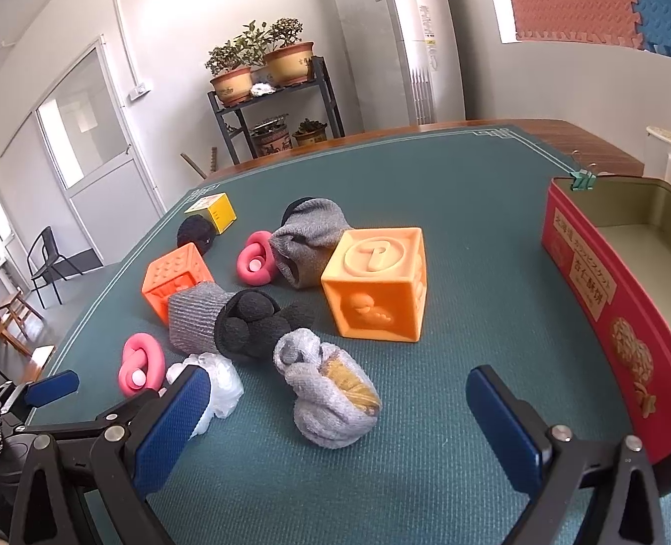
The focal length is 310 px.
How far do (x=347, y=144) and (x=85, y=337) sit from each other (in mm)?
585

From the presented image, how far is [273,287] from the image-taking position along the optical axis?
0.874ft

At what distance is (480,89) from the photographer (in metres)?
1.086

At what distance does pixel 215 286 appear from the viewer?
22.1cm

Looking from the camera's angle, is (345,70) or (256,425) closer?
(256,425)

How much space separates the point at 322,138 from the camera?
1.526 m

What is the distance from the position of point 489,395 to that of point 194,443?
0.567ft

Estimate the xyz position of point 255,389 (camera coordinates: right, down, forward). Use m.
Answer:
(-0.052, 0.076, 0.185)

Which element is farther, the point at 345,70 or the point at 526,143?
the point at 345,70

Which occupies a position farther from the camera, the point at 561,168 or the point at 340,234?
the point at 561,168

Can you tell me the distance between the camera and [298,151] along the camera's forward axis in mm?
662

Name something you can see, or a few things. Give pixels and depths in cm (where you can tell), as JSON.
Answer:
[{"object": "tin", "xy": [607, 298]}, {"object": "rolled sock", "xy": [328, 397], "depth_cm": 12.6}]

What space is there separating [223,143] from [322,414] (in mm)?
2025

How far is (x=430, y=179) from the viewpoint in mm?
375

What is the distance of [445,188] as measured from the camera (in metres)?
0.346

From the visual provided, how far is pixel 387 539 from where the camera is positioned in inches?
3.81

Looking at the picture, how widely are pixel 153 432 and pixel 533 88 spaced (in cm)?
109.2

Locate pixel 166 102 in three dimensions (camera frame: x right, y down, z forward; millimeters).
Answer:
(-1139, -1157, 1593)
